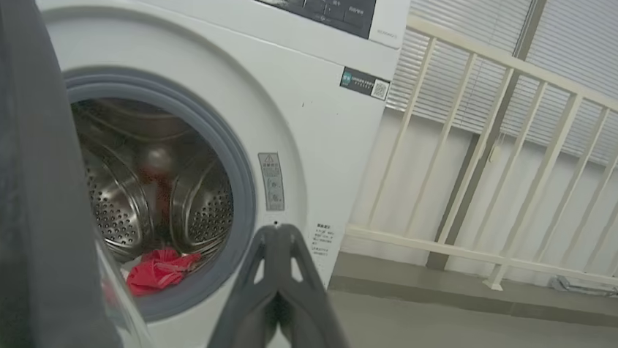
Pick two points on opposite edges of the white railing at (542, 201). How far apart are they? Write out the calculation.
Actual span ~ 76.3 cm
Endpoints: (518, 268), (584, 86)
Span in the image = sqrt((584 - 518)**2 + (268 - 86)**2) = 194 px
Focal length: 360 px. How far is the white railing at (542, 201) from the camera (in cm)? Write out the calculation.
Distance = focal length * actual span / span in the image = 360 * 76.3 / 194 = 141.6 cm
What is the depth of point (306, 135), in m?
0.440
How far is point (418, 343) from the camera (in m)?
1.115
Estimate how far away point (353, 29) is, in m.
0.427
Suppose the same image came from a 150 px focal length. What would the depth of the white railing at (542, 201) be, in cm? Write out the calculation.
Distance = focal length * actual span / span in the image = 150 * 76.3 / 194 = 59.0 cm
